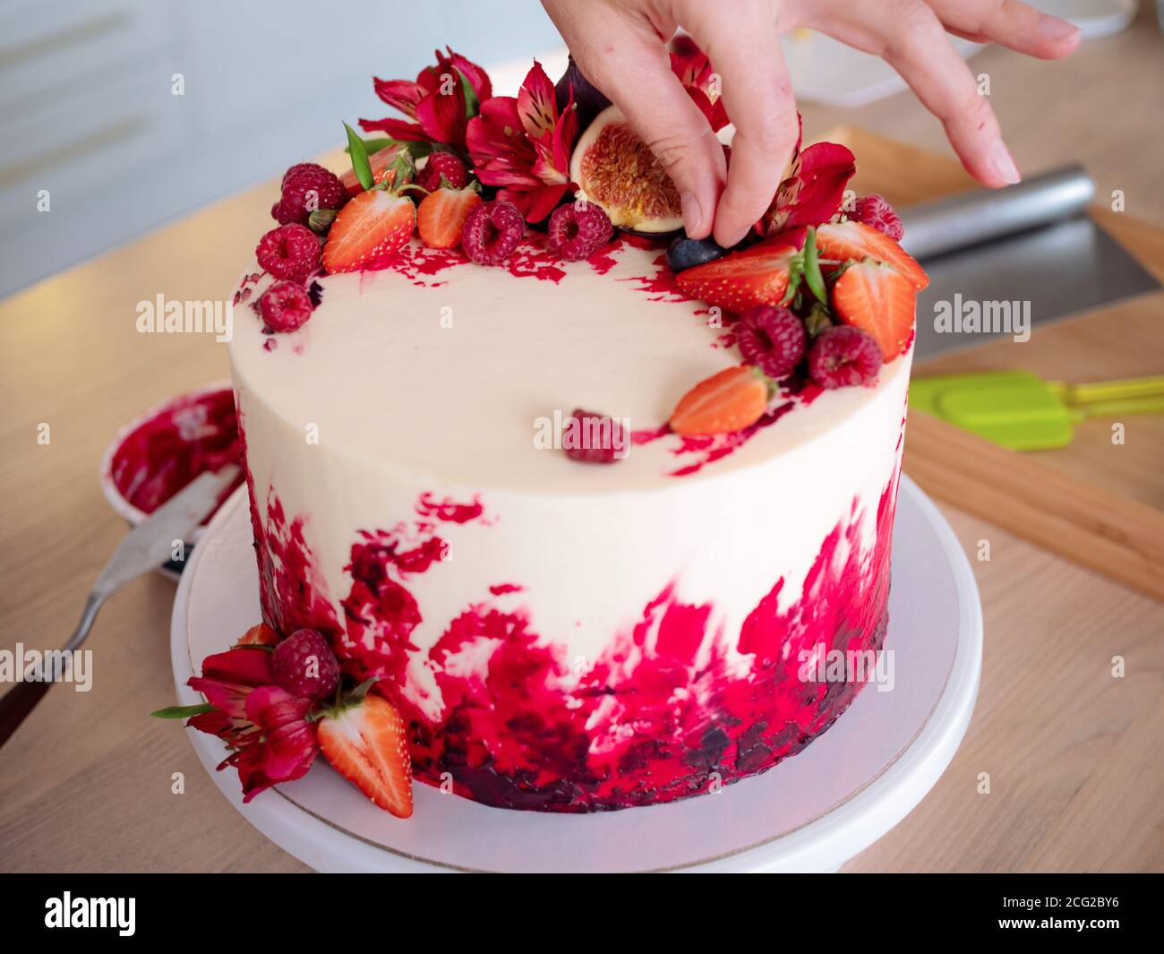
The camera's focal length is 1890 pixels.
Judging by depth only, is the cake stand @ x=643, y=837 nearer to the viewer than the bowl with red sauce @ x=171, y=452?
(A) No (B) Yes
(B)
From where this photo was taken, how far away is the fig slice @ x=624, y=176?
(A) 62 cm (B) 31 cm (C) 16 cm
(A)
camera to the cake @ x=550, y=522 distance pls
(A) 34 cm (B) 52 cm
(B)
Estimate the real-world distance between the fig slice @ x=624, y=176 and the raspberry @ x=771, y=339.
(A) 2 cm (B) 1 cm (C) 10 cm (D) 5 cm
(C)
